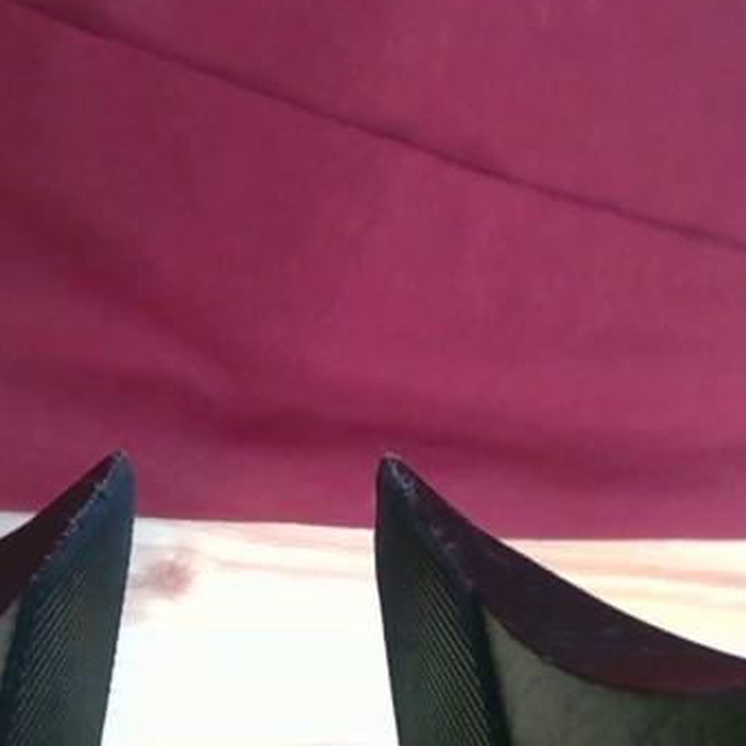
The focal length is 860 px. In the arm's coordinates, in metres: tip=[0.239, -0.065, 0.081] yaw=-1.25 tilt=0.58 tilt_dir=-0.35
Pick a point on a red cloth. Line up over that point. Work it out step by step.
Red cloth: at (251, 161)
Where the gripper would land: (142, 335)
Error right in the picture ≈ 0.028 m
Error up in the picture ≈ 0.040 m
Picture right, in the arm's axes = (cos(yaw), sin(yaw)) = (cos(-1.25), sin(-1.25)) = (0.315, -0.949)
Picture up, in the arm's axes = (-sin(yaw), cos(yaw)) = (0.949, 0.315)
Move = error right × picture right + error up × picture up = 0.028 × (0.315, -0.949) + 0.040 × (0.949, 0.315) = (0.047, -0.014) m
Target = tip + move = (0.239, -0.065) + (0.047, -0.014) = (0.286, -0.079) m
Length of the move = √(0.047² + (-0.014)²) = 0.049 m
Lined up before the move (within 0.02 m)? 0.049 ≥ 0.02, so no
